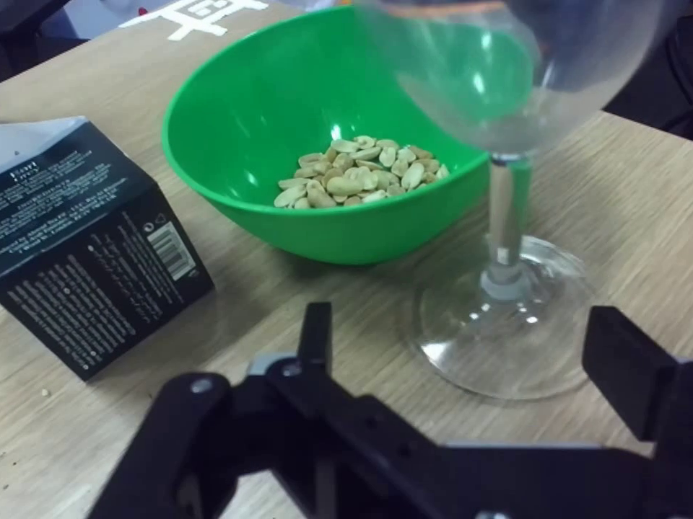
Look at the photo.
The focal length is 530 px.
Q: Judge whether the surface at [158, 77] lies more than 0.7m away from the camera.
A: No
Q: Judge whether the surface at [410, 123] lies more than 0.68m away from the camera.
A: No
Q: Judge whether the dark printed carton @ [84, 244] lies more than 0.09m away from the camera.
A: Yes
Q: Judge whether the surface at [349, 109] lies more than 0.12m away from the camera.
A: Yes
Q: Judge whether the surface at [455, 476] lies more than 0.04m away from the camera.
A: Yes
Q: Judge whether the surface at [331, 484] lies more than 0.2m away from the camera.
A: No
